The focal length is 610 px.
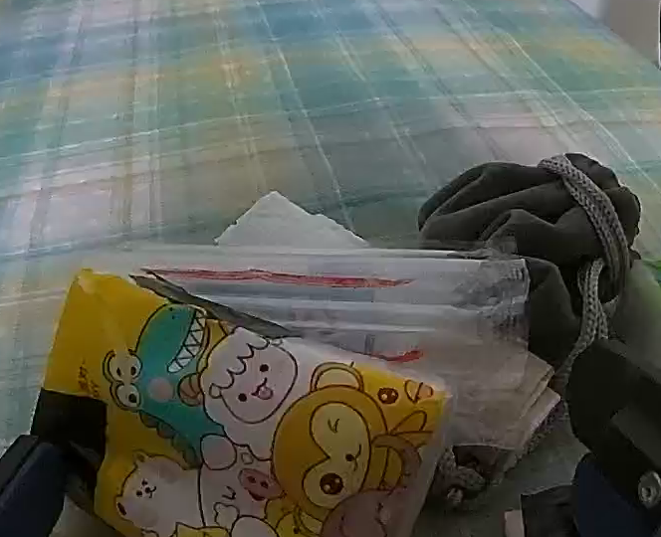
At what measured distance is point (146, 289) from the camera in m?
0.105

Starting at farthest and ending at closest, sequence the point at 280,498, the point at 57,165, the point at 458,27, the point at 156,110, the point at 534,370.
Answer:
the point at 458,27 > the point at 156,110 > the point at 57,165 > the point at 534,370 > the point at 280,498

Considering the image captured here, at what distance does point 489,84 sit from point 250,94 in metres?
0.106

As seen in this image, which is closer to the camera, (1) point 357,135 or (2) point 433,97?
(1) point 357,135

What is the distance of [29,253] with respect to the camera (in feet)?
0.588

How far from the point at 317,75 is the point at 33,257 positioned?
0.146m

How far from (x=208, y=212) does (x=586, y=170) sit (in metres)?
0.116

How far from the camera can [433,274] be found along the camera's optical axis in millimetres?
129

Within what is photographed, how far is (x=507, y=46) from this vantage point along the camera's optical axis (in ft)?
0.963

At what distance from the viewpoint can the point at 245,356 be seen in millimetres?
98

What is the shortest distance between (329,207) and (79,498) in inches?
4.76

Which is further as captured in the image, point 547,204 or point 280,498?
point 547,204

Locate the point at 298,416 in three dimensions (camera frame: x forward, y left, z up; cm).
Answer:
(9.4, 0.5, -2.3)

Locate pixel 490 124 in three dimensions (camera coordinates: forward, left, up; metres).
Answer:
(0.236, -0.064, 0.058)

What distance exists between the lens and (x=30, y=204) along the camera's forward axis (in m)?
0.197

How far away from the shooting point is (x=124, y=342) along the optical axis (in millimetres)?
103

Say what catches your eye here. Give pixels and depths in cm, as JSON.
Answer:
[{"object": "yellow cartoon pack", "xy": [269, 457], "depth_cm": 9.5}]

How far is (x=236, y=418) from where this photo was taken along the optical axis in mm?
96
